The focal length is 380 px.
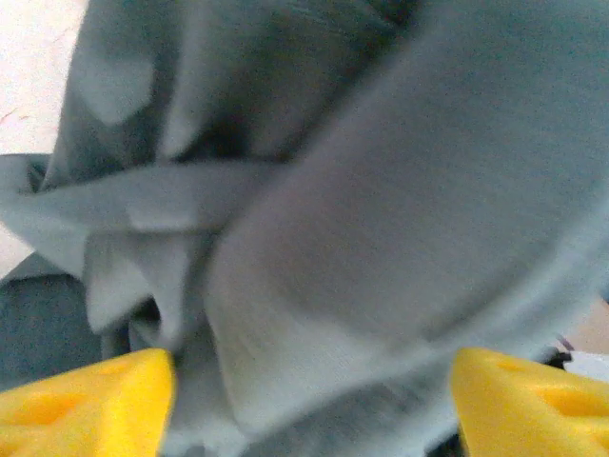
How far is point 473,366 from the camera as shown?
0.266 feet

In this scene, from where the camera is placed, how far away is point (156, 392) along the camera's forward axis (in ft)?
0.28

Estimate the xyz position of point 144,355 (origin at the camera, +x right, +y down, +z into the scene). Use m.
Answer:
(-0.037, 0.029, 0.086)

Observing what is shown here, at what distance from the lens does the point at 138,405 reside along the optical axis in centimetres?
7.7

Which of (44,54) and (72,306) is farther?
(44,54)

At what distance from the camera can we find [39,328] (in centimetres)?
27.3

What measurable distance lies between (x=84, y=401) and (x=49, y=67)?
457 millimetres

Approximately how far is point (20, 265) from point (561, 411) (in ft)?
1.11

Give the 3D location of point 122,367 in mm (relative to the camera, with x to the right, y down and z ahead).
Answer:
(-40, 30, 81)

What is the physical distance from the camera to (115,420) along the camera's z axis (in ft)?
0.22

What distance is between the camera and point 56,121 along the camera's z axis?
372 millimetres

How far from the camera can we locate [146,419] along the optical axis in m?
0.08

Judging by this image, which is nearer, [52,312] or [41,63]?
[52,312]

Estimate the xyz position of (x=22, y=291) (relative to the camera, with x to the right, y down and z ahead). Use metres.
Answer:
(-0.212, 0.048, 0.278)

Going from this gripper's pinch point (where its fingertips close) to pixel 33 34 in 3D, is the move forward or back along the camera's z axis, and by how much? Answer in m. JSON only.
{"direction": "forward", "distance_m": 0.318}

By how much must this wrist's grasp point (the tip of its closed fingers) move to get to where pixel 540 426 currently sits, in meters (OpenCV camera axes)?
(0.036, -0.003, -0.034)

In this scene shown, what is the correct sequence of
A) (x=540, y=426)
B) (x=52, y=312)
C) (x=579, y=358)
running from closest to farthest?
(x=540, y=426), (x=52, y=312), (x=579, y=358)

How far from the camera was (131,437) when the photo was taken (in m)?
0.07

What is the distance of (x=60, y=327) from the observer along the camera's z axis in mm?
280

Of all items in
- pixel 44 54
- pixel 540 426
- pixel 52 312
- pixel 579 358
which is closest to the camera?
pixel 540 426

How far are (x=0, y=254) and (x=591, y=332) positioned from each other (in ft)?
2.67

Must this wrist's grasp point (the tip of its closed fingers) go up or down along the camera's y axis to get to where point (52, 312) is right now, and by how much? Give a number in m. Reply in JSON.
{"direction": "down", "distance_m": 0.030}

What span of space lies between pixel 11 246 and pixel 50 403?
289mm

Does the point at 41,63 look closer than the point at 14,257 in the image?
No

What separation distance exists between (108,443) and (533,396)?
7.7 cm

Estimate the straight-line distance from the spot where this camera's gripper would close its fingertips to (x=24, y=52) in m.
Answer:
0.48

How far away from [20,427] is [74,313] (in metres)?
0.27
